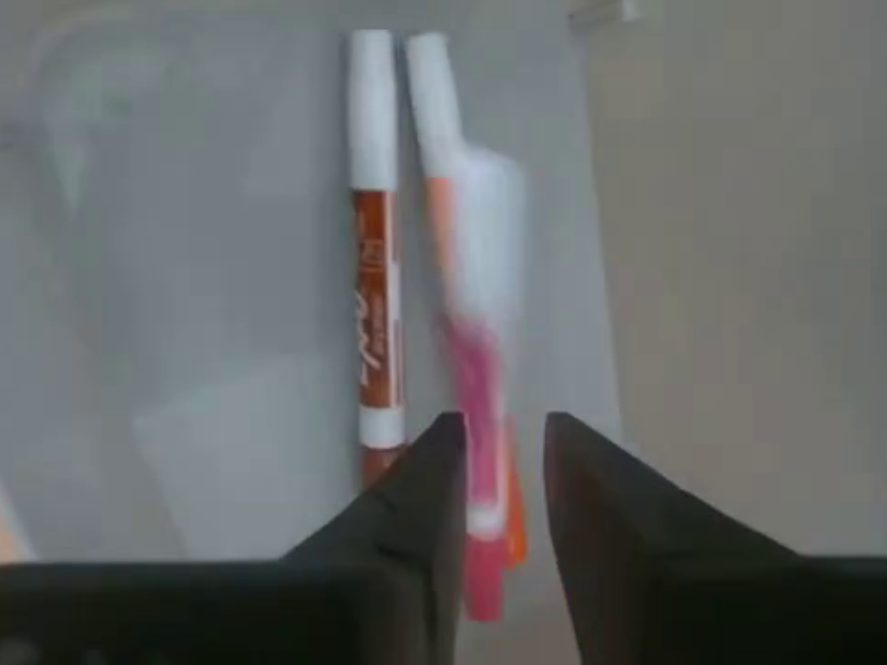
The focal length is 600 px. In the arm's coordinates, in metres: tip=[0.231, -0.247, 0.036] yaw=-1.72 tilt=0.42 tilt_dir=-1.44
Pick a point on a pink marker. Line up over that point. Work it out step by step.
Pink marker: at (485, 351)
Going straight down, the gripper lands at: (414, 364)
Error right in the image ≈ 0.018 m
Error up in the image ≈ 0.003 m
Image right, in the arm's axes = (cos(yaw), sin(yaw)) = (cos(-1.72), sin(-1.72)) = (-0.149, -0.989)
Image up, in the arm's axes = (-sin(yaw), cos(yaw)) = (0.989, -0.149)
Move = error right × image right + error up × image up = 0.018 × (-0.149, -0.989) + 0.003 × (0.989, -0.149) = (0.000, -0.018) m
New position = tip + move = (0.231, -0.247) + (0.000, -0.018) = (0.231, -0.265) m
Length of the move = √(0.000² + (-0.018)²) = 0.018 m
Lined up before the move (within 0.02 m)? 0.018 < 0.02, so yes
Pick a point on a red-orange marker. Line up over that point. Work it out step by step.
Red-orange marker: at (372, 241)
Going straight down, the gripper lands at: (414, 364)
Error right in the image ≈ -0.013 m
Error up in the image ≈ 0.032 m
Image right, in the arm's axes = (cos(yaw), sin(yaw)) = (cos(-1.72), sin(-1.72)) = (-0.149, -0.989)
Image up, in the arm's axes = (-sin(yaw), cos(yaw)) = (0.989, -0.149)
Move = error right × image right + error up × image up = -0.013 × (-0.149, -0.989) + 0.032 × (0.989, -0.149) = (0.034, 0.008) m
New position = tip + move = (0.231, -0.247) + (0.034, 0.008) = (0.265, -0.239) m
Length of the move = √(0.034² + 0.008²) = 0.035 m
Lined up before the move (within 0.02 m)? 0.035 ≥ 0.02, so no
